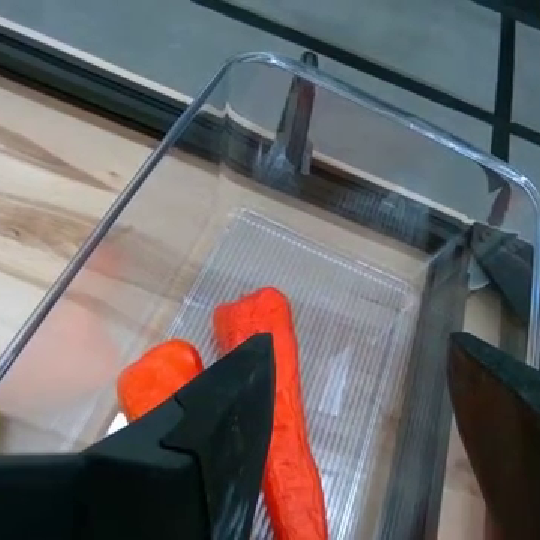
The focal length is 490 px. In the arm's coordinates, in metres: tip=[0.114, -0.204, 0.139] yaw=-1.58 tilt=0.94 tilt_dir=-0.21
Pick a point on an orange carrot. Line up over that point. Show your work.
Orange carrot: pixel (168, 365)
Spot straight below the gripper: (257, 469)
Offset right in the picture ≈ -0.044 m
Offset up in the picture ≈ 0.032 m
Picture right, in the arm's axes = (cos(yaw), sin(yaw)) = (cos(-1.58), sin(-1.58)) = (-0.009, -1.000)
Picture up, in the arm's axes = (-sin(yaw), cos(yaw)) = (1.000, -0.009)
Move = offset right × picture right + offset up × picture up = -0.044 × (-0.009, -1.000) + 0.032 × (1.000, -0.009) = (0.032, 0.044) m
Goal = tip + move = (0.114, -0.204) + (0.032, 0.044) = (0.146, -0.160) m
Distance to move = √(0.032² + 0.044²) = 0.054 m
Already lined up (within 0.02 m)? 0.054 ≥ 0.02, so no
